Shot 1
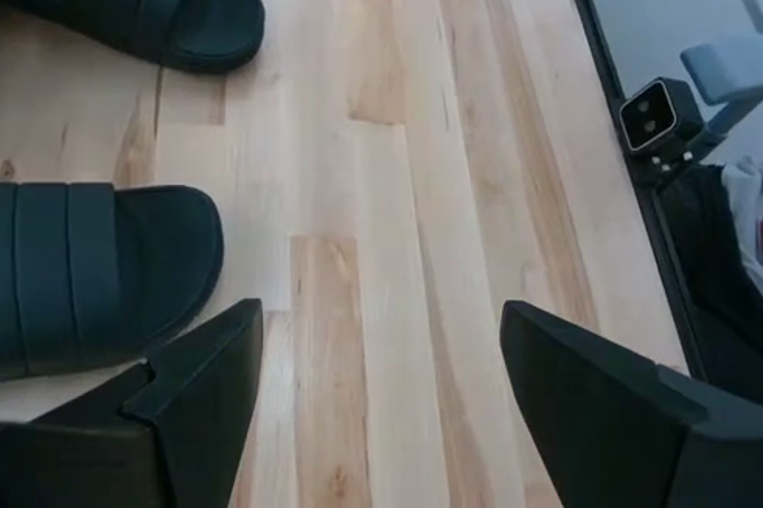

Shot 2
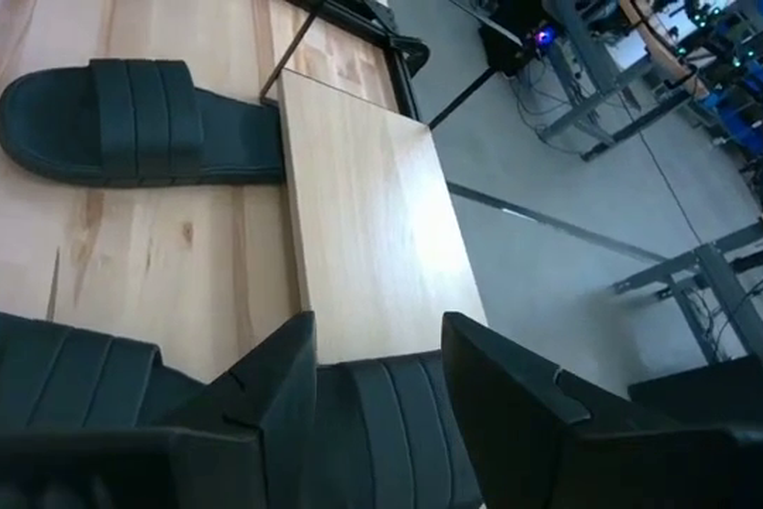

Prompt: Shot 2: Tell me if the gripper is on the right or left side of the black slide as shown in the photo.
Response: right

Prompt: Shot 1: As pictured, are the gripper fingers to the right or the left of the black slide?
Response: right

